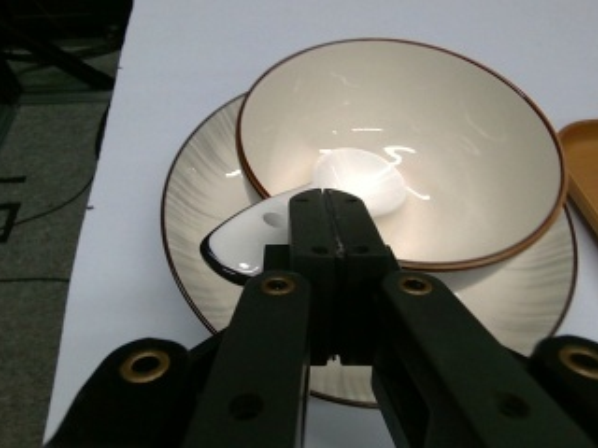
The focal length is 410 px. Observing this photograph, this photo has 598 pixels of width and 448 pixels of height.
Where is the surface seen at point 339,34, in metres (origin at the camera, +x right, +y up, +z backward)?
(0.030, 0.142, -0.302)

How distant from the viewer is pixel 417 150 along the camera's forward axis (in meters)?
0.183

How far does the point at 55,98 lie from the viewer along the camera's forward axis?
1164mm

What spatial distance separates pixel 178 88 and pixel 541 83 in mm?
246

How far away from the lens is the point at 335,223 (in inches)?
3.86

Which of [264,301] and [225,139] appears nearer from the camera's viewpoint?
[264,301]

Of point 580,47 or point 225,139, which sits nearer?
point 225,139

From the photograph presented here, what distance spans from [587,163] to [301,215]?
0.685 ft

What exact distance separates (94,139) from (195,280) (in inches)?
43.43

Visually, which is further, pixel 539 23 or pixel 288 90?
pixel 539 23

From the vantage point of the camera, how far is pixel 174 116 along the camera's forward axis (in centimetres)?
25.1

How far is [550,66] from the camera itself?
0.951 ft

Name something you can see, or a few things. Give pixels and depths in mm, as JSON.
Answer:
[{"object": "white ceramic spoon", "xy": [357, 174], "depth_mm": 182}, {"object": "ribbed white plate", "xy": [191, 187], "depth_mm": 186}, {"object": "cream bowl", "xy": [460, 103], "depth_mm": 170}]

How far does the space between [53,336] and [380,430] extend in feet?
2.731

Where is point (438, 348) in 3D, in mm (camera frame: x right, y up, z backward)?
(21, -18, -60)

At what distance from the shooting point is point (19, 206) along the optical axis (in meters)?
0.956

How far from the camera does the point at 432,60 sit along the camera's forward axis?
0.567 ft

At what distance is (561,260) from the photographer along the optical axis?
16.5cm
